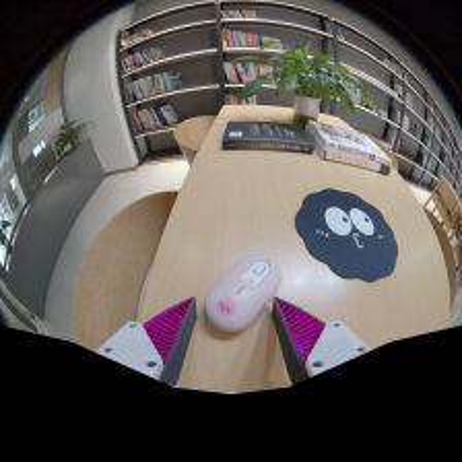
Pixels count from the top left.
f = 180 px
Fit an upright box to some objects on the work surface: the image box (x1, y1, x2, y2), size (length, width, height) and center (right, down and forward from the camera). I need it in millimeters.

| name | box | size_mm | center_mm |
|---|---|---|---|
| pink computer mouse | [204, 256, 280, 332] | [94, 53, 42] | [16, 71, 191] |

